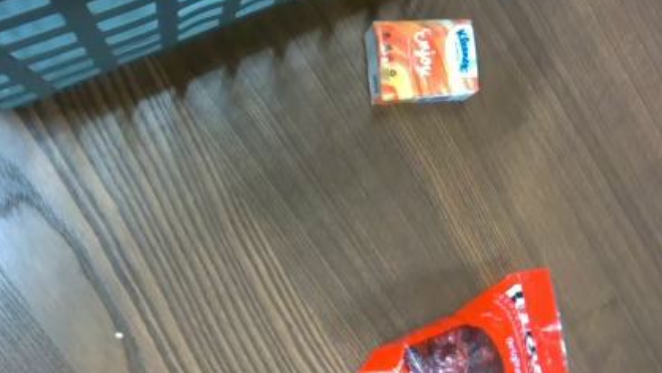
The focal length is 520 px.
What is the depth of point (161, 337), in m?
0.339
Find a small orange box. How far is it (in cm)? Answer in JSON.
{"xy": [422, 51], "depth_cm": 34.6}
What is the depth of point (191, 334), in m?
0.343
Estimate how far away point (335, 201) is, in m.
0.363
